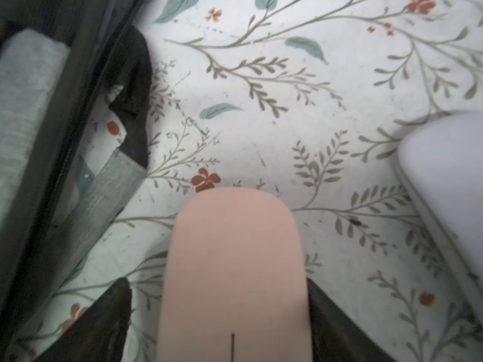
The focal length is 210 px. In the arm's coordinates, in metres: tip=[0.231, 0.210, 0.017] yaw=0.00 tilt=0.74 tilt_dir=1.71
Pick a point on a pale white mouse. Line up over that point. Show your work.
Pale white mouse: pixel (466, 188)
Going straight down, the gripper lands at: (217, 289)
Error right in the picture ~ 0.110 m
Error up in the picture ~ 0.042 m
Picture right, in the arm's axes = (cos(yaw), sin(yaw)) = (cos(0.00), sin(0.00)) = (1.000, 0.000)
Picture up, in the arm's axes = (-sin(yaw), cos(yaw)) = (0.000, 1.000)
Move = error right * picture right + error up * picture up = 0.110 * (1.000, 0.000) + 0.042 * (0.000, 1.000) = (0.110, 0.042) m
Goal = tip + move = (0.231, 0.210) + (0.110, 0.042) = (0.341, 0.252) m
Distance to move = sqrt(0.110**2 + 0.042**2) = 0.118 m
Lined up to begin with (within 0.02 m)? 0.118 >= 0.02, so no
